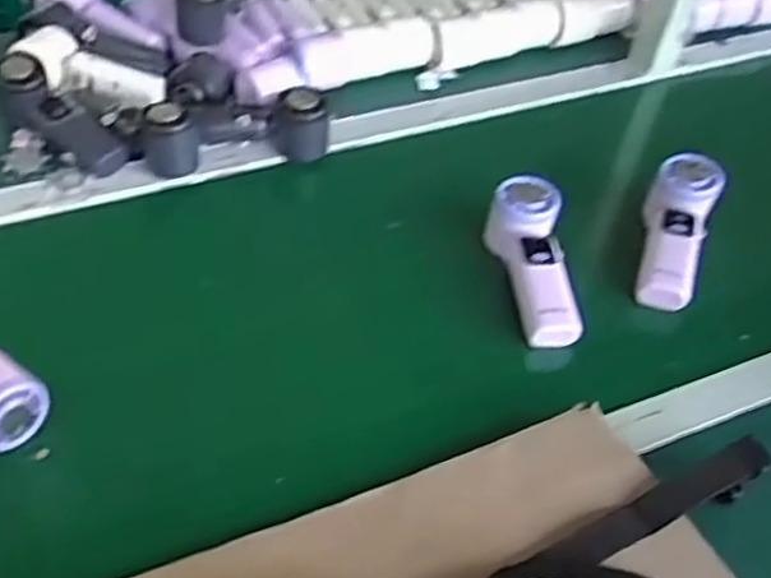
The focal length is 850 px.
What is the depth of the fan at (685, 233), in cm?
79.0
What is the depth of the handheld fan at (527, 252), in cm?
75.1
